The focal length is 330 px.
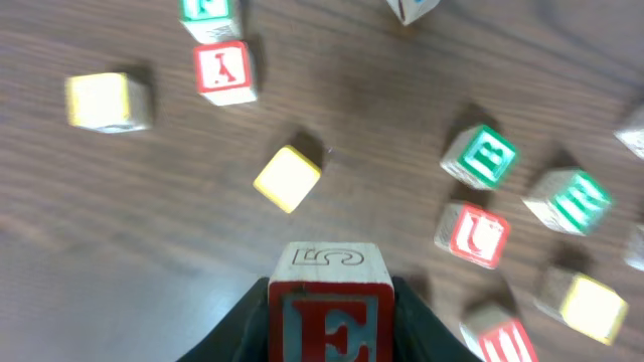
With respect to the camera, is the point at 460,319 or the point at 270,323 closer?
the point at 270,323

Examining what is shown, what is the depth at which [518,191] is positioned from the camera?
0.766 ft

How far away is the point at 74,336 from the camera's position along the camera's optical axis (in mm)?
229

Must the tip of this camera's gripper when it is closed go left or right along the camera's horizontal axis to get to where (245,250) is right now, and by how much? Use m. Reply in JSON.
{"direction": "left", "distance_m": 0.055}

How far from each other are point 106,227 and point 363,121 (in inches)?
7.82

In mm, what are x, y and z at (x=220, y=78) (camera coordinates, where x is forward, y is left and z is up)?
(202, 64, 64)

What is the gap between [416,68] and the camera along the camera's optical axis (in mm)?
235

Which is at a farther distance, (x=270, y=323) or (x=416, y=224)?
(x=416, y=224)

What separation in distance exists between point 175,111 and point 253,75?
64 mm

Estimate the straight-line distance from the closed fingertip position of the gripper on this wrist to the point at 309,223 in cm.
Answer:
13.7

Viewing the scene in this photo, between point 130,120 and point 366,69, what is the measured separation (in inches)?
6.39

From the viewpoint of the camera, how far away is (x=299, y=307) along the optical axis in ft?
0.245

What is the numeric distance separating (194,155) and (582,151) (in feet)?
0.914

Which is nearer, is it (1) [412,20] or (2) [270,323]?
(2) [270,323]

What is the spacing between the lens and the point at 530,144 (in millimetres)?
235

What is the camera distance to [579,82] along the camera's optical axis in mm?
235

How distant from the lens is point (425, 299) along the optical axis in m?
0.232

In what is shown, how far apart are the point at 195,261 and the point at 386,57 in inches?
7.86

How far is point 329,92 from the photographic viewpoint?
0.767 ft

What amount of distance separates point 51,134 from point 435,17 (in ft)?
0.946

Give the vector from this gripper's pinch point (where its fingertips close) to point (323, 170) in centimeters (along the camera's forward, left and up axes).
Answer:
(13.8, 0.0, 4.1)

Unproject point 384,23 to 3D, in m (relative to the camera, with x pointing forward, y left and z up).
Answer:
(0.235, -0.044, 0.114)

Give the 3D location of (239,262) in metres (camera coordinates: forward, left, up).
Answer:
(0.231, 0.060, -0.058)

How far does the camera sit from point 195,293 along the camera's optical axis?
230 mm

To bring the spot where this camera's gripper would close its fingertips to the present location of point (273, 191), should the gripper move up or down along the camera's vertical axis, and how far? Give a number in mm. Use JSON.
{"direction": "up", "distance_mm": 27}
